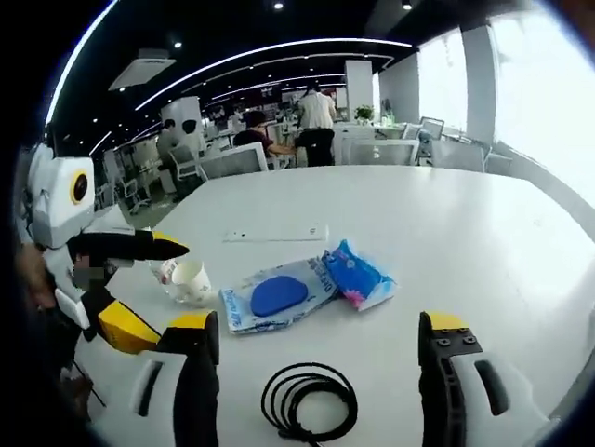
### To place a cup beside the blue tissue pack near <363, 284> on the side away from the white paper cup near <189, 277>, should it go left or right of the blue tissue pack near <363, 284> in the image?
right

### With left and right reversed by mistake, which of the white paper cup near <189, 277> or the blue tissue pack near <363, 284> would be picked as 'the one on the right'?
the white paper cup

